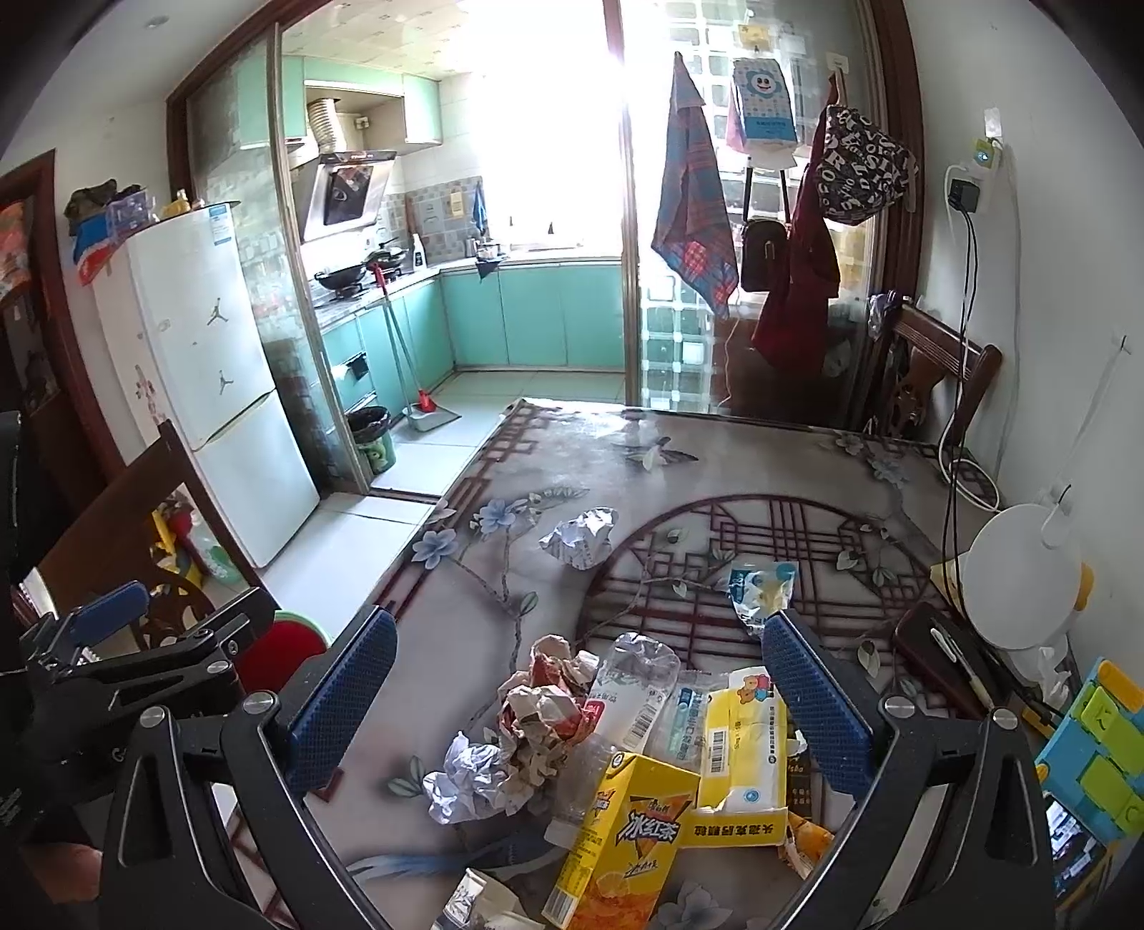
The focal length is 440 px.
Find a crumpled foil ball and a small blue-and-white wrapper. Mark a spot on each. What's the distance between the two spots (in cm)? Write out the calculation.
Crumpled foil ball: pixel (581, 539), depth ≈ 45.2 cm
Small blue-and-white wrapper: pixel (759, 580), depth ≈ 42.1 cm
Difference in the image plane ≈ 18.9 cm
Depth difference = 45.2 - 42.1 = 3.1 cm
Distance = √(difference in the image plane² + depth difference²) = √(18.9² + 3.1²) = 19.2 cm
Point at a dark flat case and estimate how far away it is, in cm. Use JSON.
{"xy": [931, 652], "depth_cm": 31.0}
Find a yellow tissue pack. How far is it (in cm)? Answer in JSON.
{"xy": [740, 759], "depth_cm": 24.7}
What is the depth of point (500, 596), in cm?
45.1
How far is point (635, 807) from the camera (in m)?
0.213
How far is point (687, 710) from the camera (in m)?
0.294
